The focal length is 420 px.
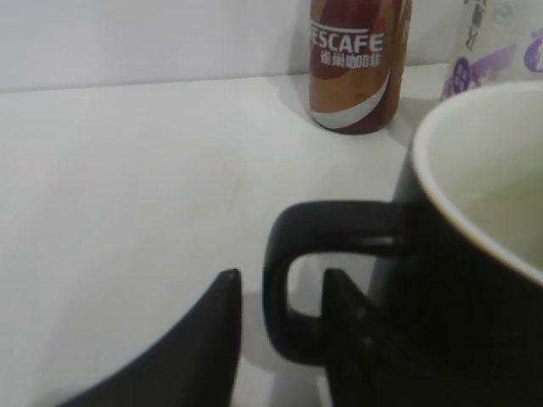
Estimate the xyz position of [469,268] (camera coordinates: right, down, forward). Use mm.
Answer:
(35, 14, 75)

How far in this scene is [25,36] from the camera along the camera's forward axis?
310 mm

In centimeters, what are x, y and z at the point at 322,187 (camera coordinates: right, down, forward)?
(2.7, -0.1, 21.7)

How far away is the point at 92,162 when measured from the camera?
0.246m

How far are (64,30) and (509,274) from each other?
335 mm

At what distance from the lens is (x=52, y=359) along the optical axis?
0.480 ft

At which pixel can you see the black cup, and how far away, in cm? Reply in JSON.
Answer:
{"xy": [475, 255], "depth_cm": 7.3}

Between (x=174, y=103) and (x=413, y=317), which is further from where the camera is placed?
(x=174, y=103)

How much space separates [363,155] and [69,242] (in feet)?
0.521

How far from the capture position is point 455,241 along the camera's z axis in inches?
3.00

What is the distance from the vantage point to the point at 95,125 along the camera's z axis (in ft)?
0.920

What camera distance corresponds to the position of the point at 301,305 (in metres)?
0.158

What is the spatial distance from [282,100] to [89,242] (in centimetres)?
16.6

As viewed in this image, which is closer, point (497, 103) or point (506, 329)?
point (506, 329)

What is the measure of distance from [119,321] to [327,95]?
16.6cm

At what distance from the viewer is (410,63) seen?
0.345m

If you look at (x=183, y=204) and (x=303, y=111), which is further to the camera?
(x=303, y=111)

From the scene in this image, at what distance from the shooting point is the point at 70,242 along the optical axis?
0.193 metres
